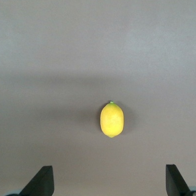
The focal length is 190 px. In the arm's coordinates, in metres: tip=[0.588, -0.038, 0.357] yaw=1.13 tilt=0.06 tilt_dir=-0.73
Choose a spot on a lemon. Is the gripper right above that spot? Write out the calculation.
Lemon: at (111, 119)
Where the gripper would land: (119, 97)
Error right in the image ~ -0.018 m
Error up in the image ~ -0.045 m
Image right, in the arm's axes = (cos(yaw), sin(yaw)) = (cos(1.13), sin(1.13)) = (0.427, 0.904)
Image up, in the arm's axes = (-sin(yaw), cos(yaw)) = (-0.904, 0.427)
Move = error right * image right + error up * image up = -0.018 * (0.427, 0.904) + (-0.045) * (-0.904, 0.427) = (0.033, -0.035) m
New position = tip + move = (0.588, -0.038) + (0.033, -0.035) = (0.621, -0.073) m
Distance to move = sqrt(0.033**2 + (-0.035)**2) = 0.048 m
Lined up (within 0.02 m)? 0.048 >= 0.02, so no
